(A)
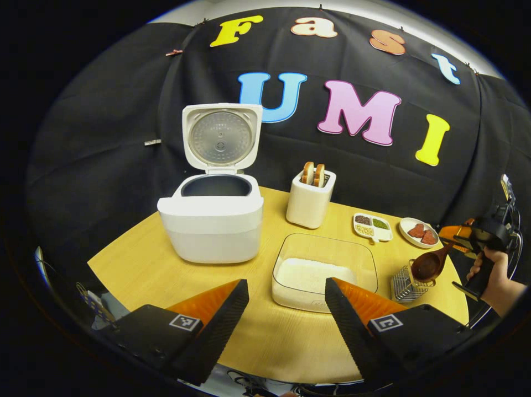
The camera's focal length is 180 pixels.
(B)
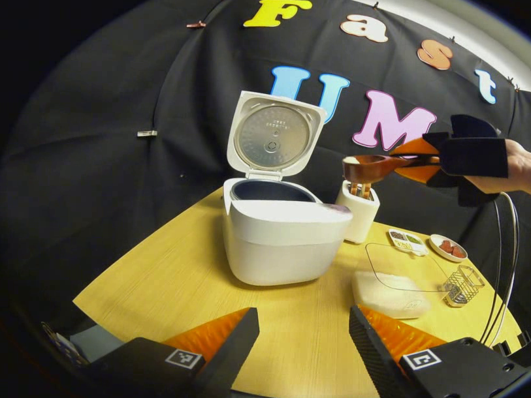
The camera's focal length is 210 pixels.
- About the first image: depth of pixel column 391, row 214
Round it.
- about 69 cm
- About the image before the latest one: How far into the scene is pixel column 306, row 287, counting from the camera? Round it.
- about 32 cm
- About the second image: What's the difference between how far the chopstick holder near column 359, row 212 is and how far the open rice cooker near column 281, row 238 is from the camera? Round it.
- about 23 cm
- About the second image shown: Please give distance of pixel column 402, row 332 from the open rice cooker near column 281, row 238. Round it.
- about 24 cm
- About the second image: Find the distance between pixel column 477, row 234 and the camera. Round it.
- about 59 cm
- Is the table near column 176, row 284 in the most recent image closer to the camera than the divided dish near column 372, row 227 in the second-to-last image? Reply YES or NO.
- YES
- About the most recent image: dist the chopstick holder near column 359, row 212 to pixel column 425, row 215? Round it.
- about 50 cm
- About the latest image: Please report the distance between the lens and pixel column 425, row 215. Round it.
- about 75 cm
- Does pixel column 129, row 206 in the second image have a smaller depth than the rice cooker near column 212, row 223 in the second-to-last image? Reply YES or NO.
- NO
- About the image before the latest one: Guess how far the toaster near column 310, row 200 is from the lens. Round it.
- about 50 cm
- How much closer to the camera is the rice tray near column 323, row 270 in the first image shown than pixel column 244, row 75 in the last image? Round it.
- 37 cm
